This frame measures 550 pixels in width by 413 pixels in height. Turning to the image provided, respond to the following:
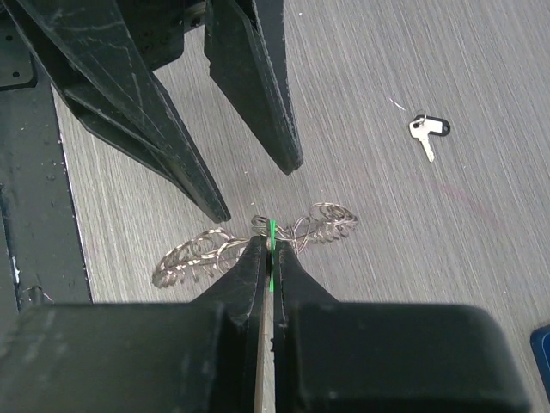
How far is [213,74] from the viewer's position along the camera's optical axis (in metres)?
0.166

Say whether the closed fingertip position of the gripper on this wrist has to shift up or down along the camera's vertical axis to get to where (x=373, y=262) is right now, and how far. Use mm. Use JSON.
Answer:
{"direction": "down", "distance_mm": 44}

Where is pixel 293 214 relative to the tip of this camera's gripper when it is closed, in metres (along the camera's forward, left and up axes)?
(0.213, -0.021, 0.009)

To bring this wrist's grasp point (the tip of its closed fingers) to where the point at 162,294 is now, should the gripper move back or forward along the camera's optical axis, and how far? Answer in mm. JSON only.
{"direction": "forward", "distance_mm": 179}

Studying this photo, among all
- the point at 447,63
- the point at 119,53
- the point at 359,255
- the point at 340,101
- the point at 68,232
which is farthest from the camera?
the point at 447,63

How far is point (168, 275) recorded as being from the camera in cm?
33.1

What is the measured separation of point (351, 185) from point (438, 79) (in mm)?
185

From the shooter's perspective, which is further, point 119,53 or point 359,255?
point 359,255

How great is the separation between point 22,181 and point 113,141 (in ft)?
0.799

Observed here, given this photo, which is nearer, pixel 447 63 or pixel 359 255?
pixel 359 255

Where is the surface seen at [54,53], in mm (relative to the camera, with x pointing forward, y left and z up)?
(112, 74, 51)

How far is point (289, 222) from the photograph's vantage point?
36.0cm

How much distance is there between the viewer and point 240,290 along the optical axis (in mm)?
86

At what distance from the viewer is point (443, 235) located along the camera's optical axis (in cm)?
38.7

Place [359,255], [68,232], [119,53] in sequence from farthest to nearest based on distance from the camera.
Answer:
[359,255]
[68,232]
[119,53]

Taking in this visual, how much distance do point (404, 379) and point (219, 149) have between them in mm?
346

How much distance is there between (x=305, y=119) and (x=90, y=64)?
1.001 feet

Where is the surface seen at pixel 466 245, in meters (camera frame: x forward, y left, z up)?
(0.390, -0.222, -0.046)

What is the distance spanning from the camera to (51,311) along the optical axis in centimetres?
3.4

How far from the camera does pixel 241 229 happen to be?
1.150 feet

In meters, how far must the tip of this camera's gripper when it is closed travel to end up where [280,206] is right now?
0.212

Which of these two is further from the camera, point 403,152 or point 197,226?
point 403,152

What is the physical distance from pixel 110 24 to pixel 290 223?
0.927ft

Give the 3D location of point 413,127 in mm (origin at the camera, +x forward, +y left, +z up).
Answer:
(399, -164, 93)

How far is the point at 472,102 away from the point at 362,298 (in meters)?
0.284

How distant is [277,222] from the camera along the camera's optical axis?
0.358 metres

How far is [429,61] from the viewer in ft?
1.379
